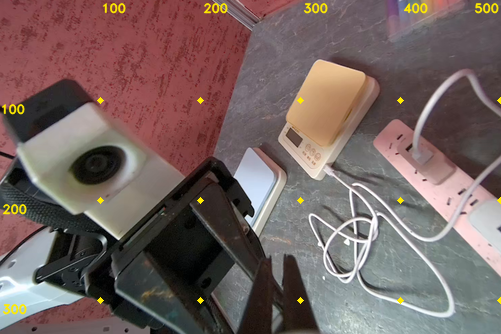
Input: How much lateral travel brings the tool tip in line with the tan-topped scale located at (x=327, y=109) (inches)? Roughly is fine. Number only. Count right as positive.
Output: 4
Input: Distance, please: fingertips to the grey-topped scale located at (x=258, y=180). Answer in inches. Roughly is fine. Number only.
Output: 15
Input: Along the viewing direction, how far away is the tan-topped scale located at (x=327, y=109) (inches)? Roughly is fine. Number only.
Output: 15
